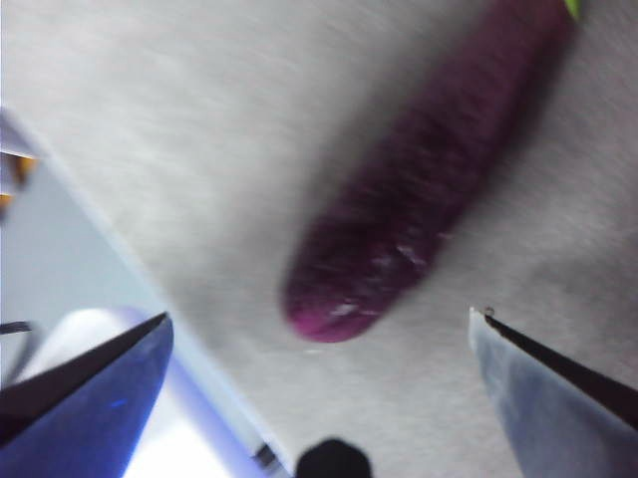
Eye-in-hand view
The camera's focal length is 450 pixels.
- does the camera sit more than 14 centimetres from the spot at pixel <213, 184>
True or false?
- true
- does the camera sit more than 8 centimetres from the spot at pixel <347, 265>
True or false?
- true
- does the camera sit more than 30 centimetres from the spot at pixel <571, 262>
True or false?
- false
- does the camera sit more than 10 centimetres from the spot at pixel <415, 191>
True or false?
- true
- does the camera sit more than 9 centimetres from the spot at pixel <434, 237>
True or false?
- true
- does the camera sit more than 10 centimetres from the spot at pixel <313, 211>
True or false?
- true
